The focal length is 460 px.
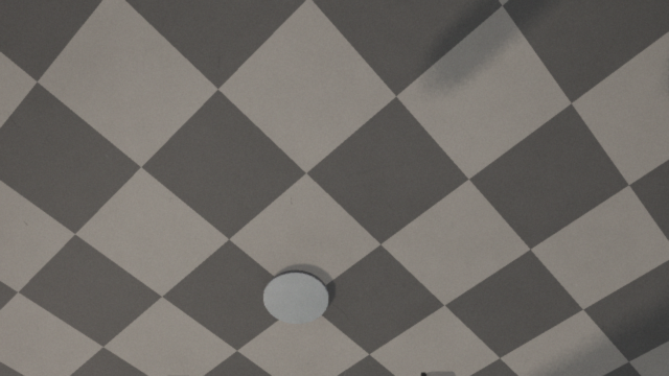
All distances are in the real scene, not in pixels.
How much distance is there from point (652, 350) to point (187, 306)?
0.197 metres

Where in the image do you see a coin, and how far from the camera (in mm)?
(296, 297), 182 mm

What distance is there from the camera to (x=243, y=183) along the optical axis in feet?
0.531

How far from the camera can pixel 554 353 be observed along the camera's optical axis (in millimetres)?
199

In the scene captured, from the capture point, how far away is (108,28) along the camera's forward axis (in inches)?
5.45

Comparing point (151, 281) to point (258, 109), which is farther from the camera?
point (151, 281)

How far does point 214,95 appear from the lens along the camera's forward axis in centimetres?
14.8

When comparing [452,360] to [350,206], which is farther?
[452,360]

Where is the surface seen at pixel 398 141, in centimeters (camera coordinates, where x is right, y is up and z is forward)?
(2.2, 1.6, 15.5)

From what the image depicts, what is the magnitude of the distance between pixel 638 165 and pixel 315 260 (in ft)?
0.389

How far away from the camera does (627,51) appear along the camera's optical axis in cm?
14.2

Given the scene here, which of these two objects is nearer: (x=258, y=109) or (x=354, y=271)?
(x=258, y=109)

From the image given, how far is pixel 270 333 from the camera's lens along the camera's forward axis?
194 mm

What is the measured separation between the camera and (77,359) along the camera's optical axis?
0.657ft

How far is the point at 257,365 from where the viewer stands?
0.202 metres

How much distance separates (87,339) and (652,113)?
23.0 centimetres

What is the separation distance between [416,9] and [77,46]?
4.04 inches

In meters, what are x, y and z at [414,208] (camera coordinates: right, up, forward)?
(0.029, -0.007, 0.167)
